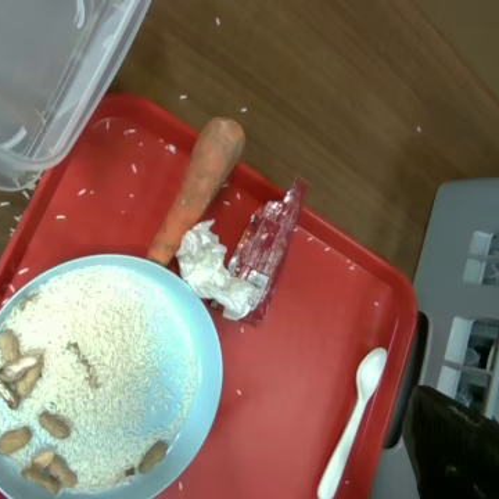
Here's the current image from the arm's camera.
In the approach direction, what's the distance between the fingertips and the red tray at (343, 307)? [millimeters] 308 mm.
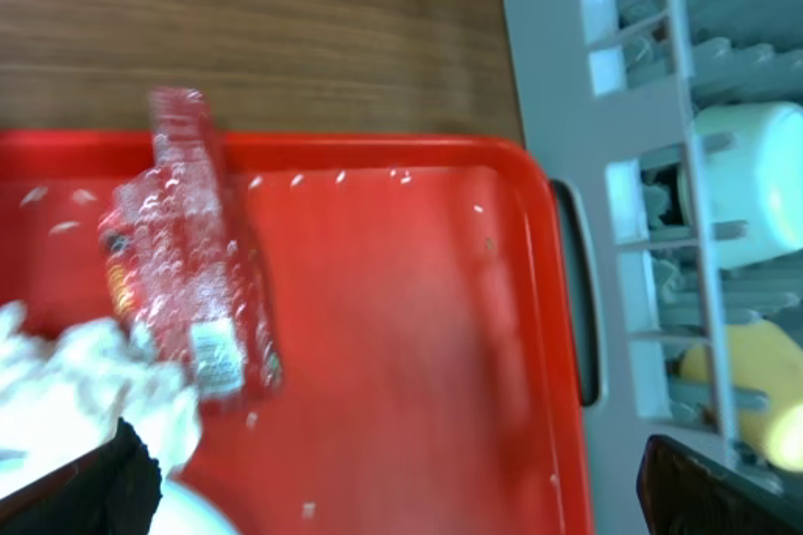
In the approach direction, what's the distance between the fingertips and the red tray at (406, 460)? [millimeters] 131 mm.
